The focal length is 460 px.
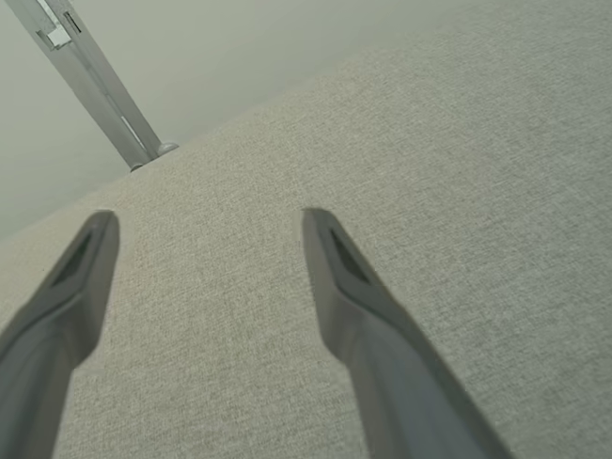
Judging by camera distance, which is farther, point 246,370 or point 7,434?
point 246,370

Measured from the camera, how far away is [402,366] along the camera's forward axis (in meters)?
0.08

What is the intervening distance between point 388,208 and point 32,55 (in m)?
0.59

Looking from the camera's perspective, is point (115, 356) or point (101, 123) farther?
point (101, 123)

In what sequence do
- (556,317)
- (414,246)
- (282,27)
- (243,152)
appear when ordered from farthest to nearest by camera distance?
(282,27) > (243,152) > (414,246) > (556,317)

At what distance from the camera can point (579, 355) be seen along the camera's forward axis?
0.651 ft

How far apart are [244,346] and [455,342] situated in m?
0.10

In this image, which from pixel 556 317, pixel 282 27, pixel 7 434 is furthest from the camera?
pixel 282 27

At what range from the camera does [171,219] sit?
336mm

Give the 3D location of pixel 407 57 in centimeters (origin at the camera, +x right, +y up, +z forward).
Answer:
(8.3, 14.2, 39.9)

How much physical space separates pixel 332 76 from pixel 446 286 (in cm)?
25.5

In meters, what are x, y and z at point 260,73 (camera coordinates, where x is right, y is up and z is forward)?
(-0.067, 0.244, 0.714)

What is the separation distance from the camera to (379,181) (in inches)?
11.52

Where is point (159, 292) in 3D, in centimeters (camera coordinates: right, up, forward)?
(-9.1, -4.0, 28.4)

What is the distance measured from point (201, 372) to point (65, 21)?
58.2cm

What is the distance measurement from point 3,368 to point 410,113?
31.1cm

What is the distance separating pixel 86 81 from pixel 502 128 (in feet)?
1.92

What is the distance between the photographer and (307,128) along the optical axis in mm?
364

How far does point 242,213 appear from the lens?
31.2cm

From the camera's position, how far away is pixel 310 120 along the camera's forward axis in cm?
37.1

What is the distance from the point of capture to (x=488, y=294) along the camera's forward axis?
0.22 meters

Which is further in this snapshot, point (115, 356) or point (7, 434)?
point (115, 356)

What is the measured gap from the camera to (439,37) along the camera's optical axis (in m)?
0.41
